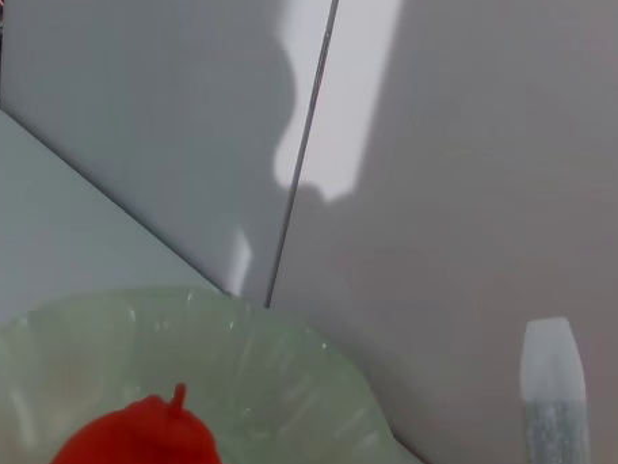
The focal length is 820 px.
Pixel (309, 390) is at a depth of 48.4 cm.
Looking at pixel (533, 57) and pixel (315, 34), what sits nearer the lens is pixel (533, 57).
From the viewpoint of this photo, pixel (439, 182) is 45.1 cm away.
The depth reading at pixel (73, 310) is 47.4 cm.
